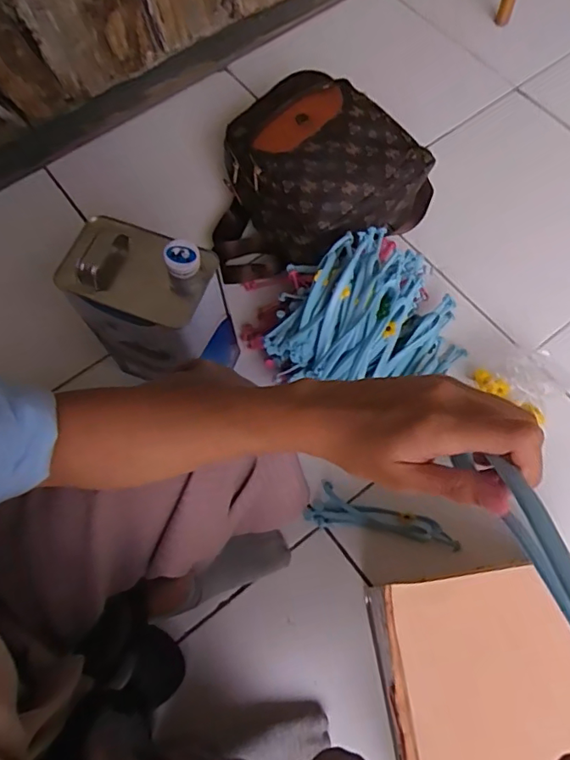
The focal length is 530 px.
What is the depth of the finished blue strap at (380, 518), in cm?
70.6
